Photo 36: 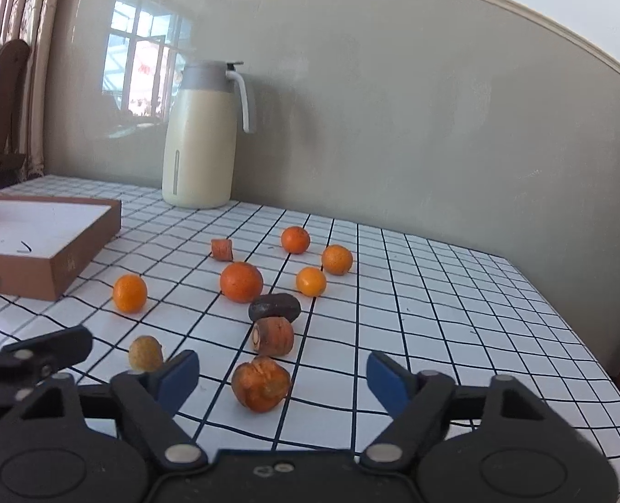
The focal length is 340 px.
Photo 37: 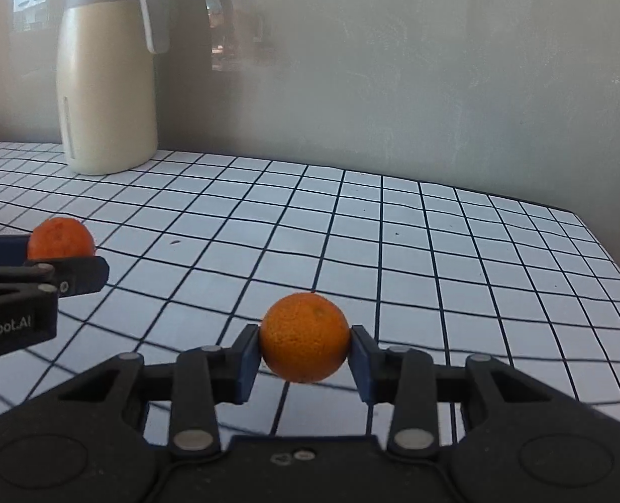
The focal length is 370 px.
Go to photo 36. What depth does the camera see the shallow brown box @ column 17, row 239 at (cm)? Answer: 36cm
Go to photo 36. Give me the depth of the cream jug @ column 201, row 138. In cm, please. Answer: 55cm
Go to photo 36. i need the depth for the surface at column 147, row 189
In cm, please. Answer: 68cm
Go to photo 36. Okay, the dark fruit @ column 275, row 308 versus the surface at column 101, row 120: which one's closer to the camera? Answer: the dark fruit @ column 275, row 308
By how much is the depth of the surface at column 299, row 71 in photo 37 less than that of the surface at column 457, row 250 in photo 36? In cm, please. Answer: 19cm
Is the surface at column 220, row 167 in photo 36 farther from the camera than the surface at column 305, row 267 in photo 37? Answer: yep
